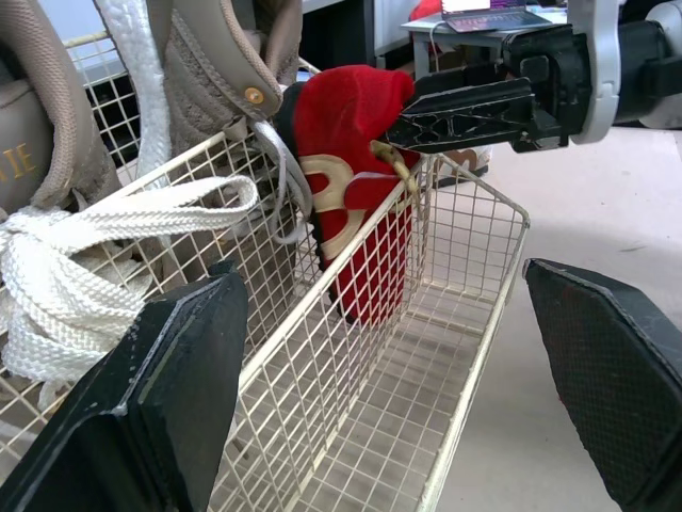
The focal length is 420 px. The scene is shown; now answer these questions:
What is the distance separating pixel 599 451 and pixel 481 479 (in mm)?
187

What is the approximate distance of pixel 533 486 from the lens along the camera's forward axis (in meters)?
0.225

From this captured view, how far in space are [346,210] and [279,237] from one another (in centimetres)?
4.3

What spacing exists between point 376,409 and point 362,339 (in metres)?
0.051

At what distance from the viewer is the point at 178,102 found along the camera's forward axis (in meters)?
0.207

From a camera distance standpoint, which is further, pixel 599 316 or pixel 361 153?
pixel 361 153

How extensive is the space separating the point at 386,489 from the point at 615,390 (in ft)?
0.647

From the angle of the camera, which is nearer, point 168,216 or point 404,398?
point 168,216

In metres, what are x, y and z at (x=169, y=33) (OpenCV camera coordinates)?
(-0.080, -0.101, 0.190)

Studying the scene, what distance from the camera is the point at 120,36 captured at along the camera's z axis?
8.10 inches

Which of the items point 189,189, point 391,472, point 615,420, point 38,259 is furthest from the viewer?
point 391,472

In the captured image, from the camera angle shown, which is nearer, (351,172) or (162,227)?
(162,227)

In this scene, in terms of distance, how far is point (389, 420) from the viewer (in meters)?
0.265

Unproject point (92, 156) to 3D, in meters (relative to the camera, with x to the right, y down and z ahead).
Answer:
(-0.088, -0.034, 0.144)

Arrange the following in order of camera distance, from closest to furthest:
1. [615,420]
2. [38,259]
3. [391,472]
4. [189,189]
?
[615,420] → [38,259] → [189,189] → [391,472]

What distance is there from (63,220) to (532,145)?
0.200 m

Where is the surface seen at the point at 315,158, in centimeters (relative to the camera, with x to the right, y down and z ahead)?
(-1.5, -5.1, 22.5)

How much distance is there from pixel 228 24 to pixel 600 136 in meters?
0.181

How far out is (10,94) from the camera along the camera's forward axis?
0.125 metres

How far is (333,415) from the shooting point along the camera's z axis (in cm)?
27.0

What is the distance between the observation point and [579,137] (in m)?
0.206

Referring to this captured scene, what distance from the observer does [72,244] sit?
0.438 feet

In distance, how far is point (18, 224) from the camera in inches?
4.86
